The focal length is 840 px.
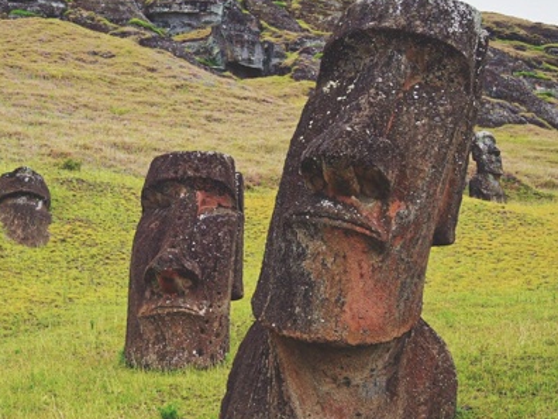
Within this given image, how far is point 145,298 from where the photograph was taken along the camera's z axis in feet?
38.9

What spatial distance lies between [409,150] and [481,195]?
27714mm

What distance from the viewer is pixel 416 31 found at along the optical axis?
292 inches

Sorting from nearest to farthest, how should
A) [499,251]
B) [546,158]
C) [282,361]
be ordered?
[282,361], [499,251], [546,158]

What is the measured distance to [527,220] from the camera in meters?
27.3

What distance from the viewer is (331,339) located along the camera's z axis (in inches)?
271

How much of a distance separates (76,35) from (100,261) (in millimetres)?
59401

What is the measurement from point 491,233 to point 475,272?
15.5 feet

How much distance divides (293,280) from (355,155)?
45.6 inches

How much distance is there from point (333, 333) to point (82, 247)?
58.9 ft

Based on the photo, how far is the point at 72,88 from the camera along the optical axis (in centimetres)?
5827

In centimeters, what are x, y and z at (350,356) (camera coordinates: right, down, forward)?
(60, 123, 711)

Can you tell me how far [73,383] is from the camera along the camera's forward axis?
1068cm

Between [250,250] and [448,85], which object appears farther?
[250,250]

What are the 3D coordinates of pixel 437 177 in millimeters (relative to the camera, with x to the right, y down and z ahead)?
(1389, -285, 7501)

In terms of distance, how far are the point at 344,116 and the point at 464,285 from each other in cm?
1330

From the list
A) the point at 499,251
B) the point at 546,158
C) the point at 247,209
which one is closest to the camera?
the point at 499,251

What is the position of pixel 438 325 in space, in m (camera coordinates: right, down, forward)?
(2.71, 1.97, 14.48)

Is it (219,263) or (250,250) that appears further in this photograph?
(250,250)

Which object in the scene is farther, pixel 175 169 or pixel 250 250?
pixel 250 250

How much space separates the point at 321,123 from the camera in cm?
772

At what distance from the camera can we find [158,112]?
54.9m

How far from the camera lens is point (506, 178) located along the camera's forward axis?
40.7 metres
